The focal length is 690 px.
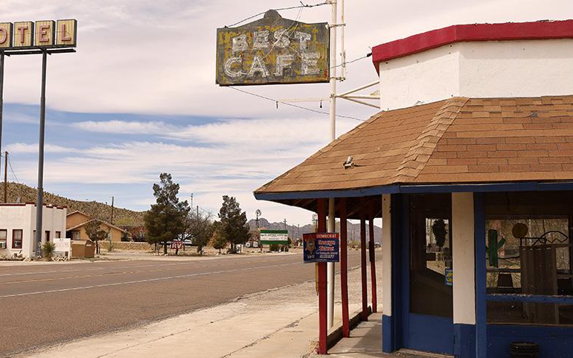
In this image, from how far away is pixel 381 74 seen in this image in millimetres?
12732

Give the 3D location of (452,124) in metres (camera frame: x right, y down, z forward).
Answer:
(2.50, -0.82, 10.37)

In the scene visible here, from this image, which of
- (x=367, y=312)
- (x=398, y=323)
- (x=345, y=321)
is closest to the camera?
(x=398, y=323)

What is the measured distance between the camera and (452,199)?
32.9 ft

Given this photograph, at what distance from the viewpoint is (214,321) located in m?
16.6

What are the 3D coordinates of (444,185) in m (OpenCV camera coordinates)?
(2.03, 0.09, 8.88)

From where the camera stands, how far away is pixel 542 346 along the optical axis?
9.29 metres

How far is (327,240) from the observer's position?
1109 centimetres

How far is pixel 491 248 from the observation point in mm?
10071

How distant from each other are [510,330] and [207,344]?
5.77 m

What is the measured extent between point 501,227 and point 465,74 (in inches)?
105

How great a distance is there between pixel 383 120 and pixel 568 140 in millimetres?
3495

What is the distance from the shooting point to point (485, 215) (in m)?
9.81

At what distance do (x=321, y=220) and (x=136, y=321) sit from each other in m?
6.87

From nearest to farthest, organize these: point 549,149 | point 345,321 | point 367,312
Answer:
point 549,149 < point 345,321 < point 367,312

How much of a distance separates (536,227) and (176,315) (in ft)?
34.8

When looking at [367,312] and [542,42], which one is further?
[367,312]

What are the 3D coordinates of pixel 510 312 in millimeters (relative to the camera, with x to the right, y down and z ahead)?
(3135, 1878, 9702)

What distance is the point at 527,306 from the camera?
32.1 feet

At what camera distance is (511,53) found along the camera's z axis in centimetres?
1092

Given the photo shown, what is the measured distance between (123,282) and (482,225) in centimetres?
2227

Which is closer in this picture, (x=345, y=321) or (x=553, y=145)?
(x=553, y=145)
